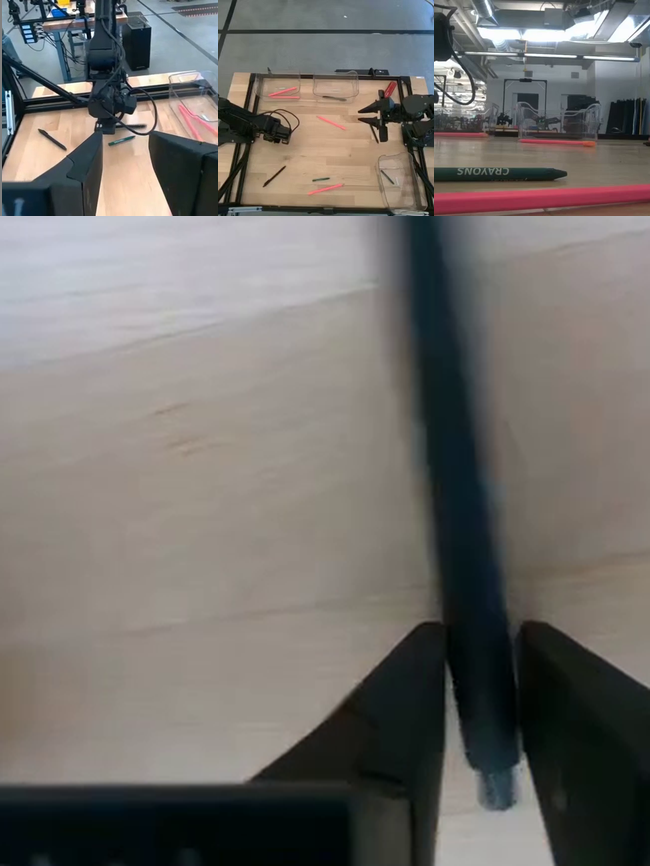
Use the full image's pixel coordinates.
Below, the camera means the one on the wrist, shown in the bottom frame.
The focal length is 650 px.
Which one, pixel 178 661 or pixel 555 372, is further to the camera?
pixel 178 661

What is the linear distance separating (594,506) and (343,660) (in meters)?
0.05

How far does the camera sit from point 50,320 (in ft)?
0.36

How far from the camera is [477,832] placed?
4.92 inches

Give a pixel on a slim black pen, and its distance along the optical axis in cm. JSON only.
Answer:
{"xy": [447, 478], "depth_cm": 10.0}

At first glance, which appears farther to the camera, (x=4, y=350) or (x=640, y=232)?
(x=4, y=350)

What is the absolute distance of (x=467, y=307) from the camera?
94mm

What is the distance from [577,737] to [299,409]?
6.4 centimetres

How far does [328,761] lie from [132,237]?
3.26 inches

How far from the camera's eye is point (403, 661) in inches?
3.38

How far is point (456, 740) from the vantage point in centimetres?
11.8

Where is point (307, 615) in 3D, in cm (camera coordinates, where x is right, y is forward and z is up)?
(-0.3, 11.7, -1.3)

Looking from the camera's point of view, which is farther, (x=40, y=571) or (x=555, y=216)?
(x=40, y=571)

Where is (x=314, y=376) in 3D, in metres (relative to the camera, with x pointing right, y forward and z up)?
(-0.001, 0.102, 0.026)

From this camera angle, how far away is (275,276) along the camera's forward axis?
0.10m

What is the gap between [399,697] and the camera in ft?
0.24

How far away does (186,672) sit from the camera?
127mm

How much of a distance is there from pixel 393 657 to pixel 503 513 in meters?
0.03
